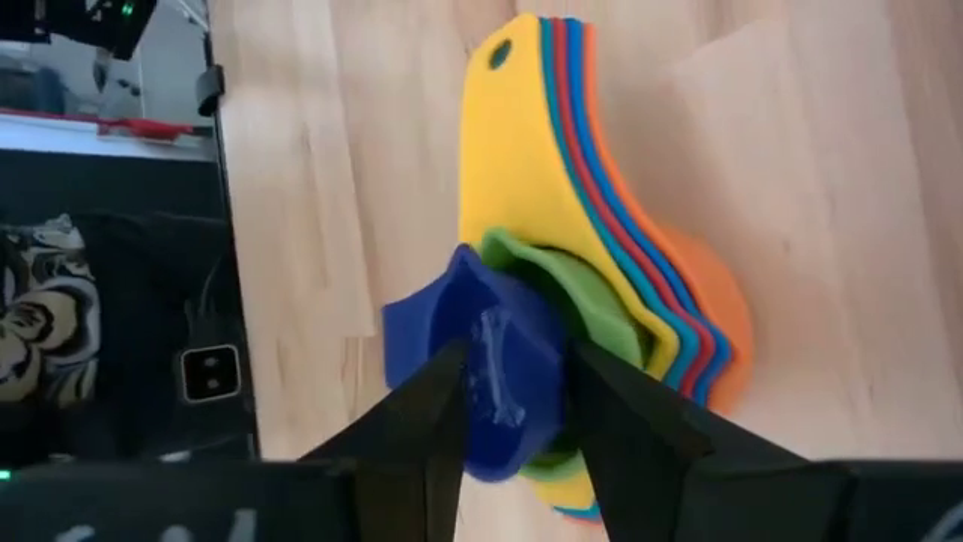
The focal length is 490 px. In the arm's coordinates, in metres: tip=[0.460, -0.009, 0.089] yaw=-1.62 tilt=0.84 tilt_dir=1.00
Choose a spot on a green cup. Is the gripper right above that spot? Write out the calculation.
Green cup: at (593, 307)
Spot straight below the gripper: (523, 354)
Offset right in the picture ≈ 0.011 m
Offset up in the picture ≈ 0.011 m
Picture right, in the arm's axes = (cos(yaw), sin(yaw)) = (cos(-1.62), sin(-1.62)) = (-0.049, -0.999)
Picture up, in the arm's axes = (-sin(yaw), cos(yaw)) = (0.999, -0.049)
Move = offset right × picture right + offset up × picture up = 0.011 × (-0.049, -0.999) + 0.011 × (0.999, -0.049) = (0.010, -0.012) m
Goal = tip + move = (0.460, -0.009) + (0.010, -0.012) = (0.470, -0.021) m
Distance to move = √(0.010² + (-0.012)²) = 0.016 m
Lined up (within 0.02 m)? 0.016 < 0.02, so yes
